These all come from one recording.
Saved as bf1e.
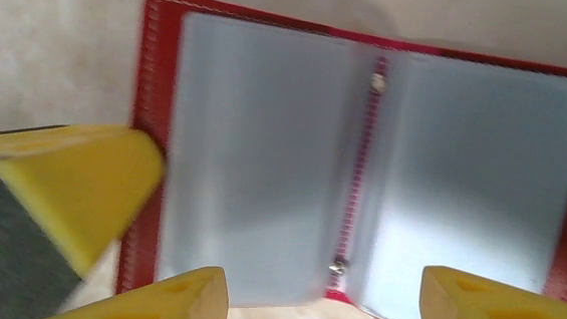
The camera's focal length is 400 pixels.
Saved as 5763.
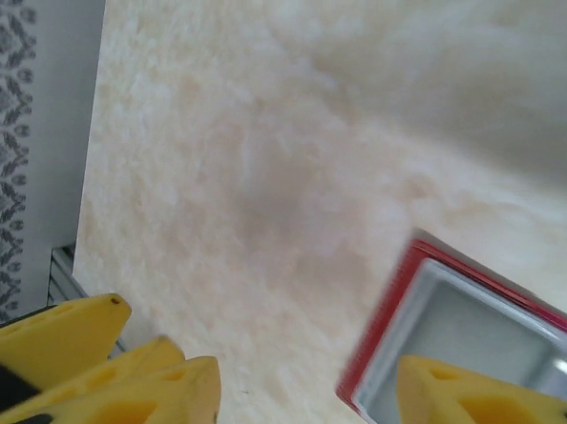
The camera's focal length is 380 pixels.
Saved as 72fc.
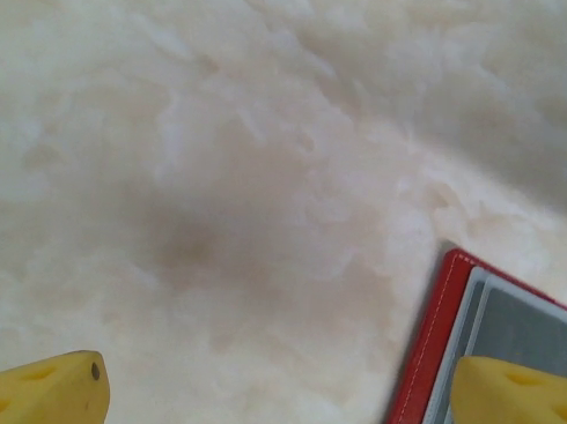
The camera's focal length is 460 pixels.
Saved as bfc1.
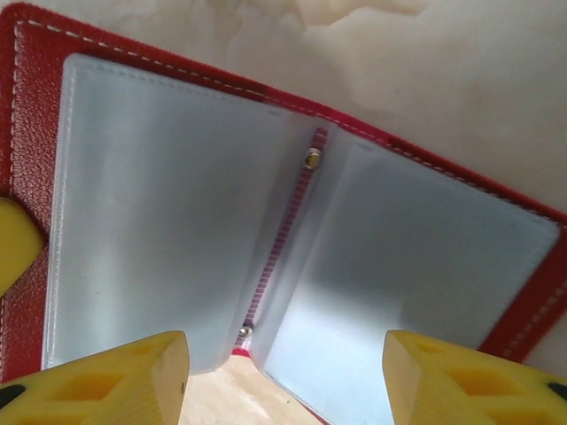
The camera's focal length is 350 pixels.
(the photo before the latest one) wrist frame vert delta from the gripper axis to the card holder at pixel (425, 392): 7.8 centimeters down
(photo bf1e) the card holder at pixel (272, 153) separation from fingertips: 4.9 centimeters
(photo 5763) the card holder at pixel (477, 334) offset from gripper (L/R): 7.9 centimeters to the right
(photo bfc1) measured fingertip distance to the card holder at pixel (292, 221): 3.9 centimeters
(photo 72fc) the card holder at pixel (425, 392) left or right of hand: Right
